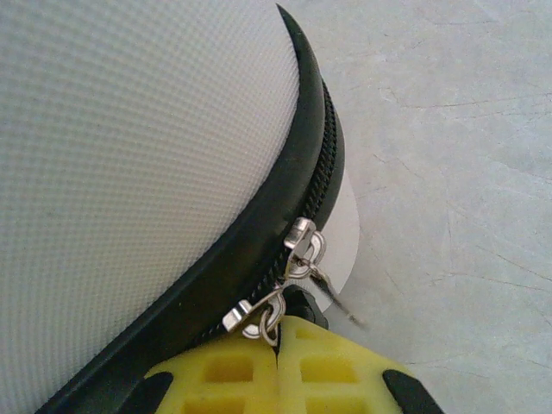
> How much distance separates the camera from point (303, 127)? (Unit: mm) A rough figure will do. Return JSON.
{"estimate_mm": 77}
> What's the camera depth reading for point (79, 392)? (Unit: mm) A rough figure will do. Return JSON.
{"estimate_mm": 62}
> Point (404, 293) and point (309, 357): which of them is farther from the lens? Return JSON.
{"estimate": "point (404, 293)"}
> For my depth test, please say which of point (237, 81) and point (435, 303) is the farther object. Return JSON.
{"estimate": "point (435, 303)"}
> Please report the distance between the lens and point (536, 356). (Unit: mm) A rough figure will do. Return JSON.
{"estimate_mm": 129}
